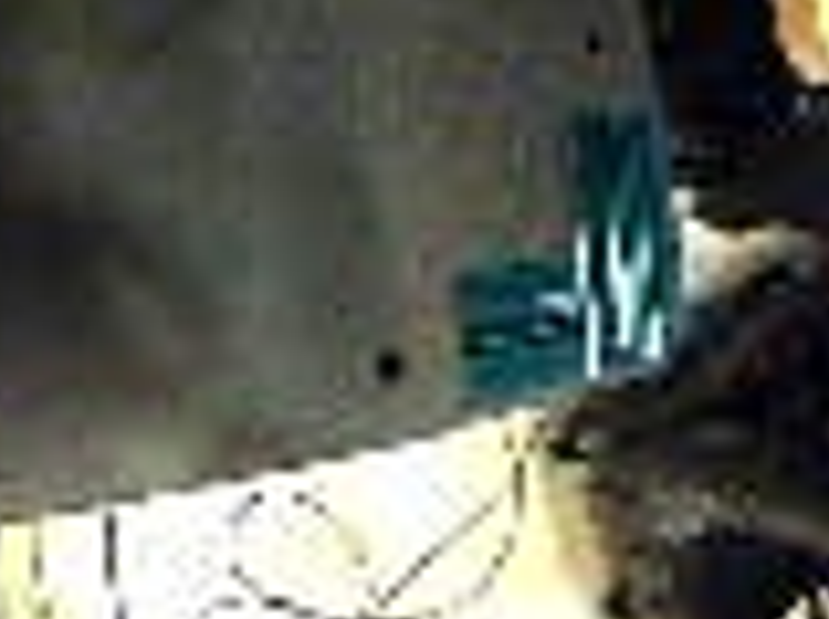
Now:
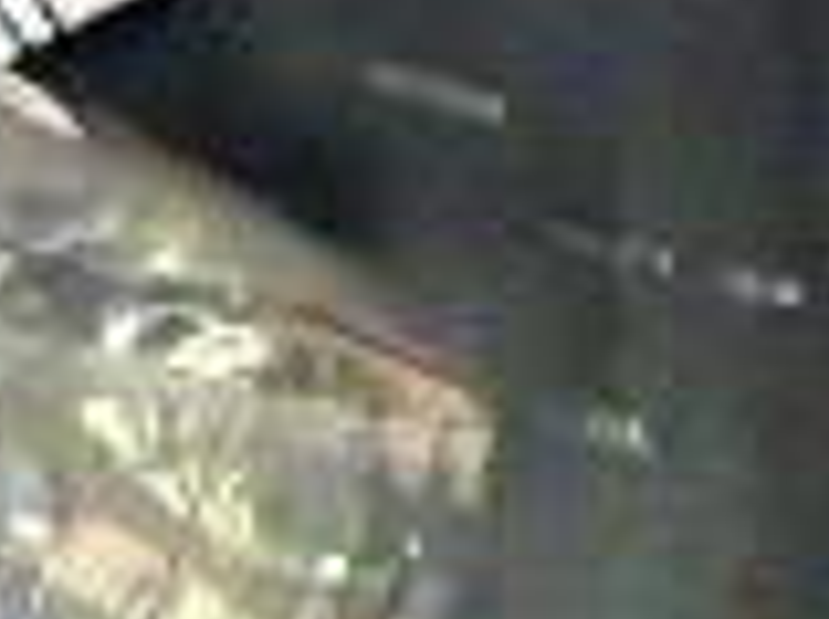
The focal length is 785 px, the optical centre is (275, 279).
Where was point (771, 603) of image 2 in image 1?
out of view
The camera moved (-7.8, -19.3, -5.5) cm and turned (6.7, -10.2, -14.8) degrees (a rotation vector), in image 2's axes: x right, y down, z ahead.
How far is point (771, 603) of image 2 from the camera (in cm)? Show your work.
Match in image 1: out of view, so can't triangulate
Estimated depth ≈ 27.9 cm
